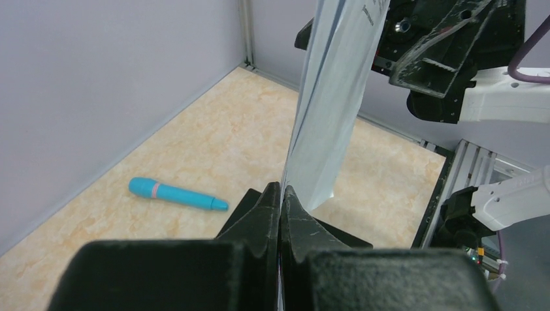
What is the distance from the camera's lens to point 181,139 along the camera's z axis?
78.4cm

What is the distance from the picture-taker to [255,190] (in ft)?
2.242

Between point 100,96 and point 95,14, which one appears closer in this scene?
point 95,14

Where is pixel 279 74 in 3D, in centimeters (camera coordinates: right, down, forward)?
(1.8, -28.7, 100.0)

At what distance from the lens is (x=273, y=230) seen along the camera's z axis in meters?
0.088

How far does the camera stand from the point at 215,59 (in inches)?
35.23

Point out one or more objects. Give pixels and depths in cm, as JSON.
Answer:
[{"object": "blue pen-like stick", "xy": [176, 193], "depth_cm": 64.3}, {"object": "sheets", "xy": [328, 110], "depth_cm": 17.7}]

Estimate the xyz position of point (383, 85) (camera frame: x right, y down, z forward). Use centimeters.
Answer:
(30.7, -19.8, 79.3)

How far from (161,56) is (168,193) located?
35.4 cm

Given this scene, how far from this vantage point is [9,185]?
0.561 metres

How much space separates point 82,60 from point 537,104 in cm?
74.3

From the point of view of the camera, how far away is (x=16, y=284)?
22.01 inches

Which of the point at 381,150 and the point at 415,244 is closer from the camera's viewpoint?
the point at 415,244

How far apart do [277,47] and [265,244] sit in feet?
3.074

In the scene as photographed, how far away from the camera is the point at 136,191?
64.9 cm

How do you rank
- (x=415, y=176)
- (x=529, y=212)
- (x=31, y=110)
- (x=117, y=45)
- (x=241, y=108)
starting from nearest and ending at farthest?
(x=529, y=212) → (x=31, y=110) → (x=117, y=45) → (x=415, y=176) → (x=241, y=108)

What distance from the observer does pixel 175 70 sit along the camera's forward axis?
30.72 inches

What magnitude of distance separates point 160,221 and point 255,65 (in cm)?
65.0
